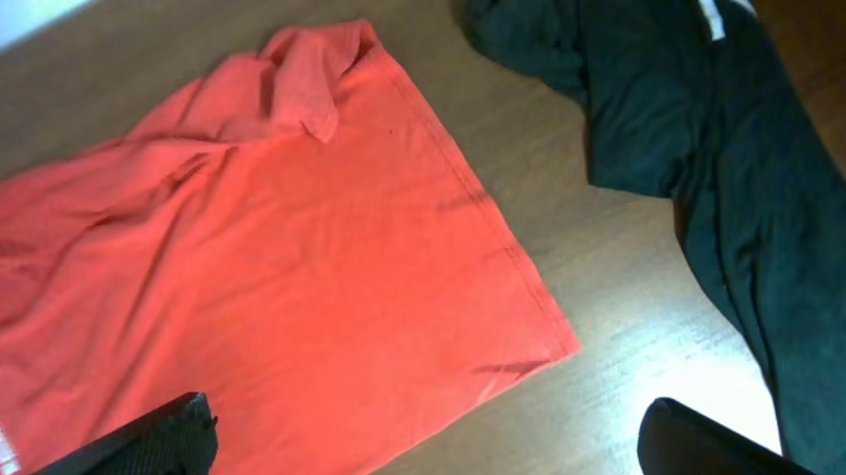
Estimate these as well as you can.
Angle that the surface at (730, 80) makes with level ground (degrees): 6
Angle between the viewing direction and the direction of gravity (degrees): 4
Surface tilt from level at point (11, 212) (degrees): 0
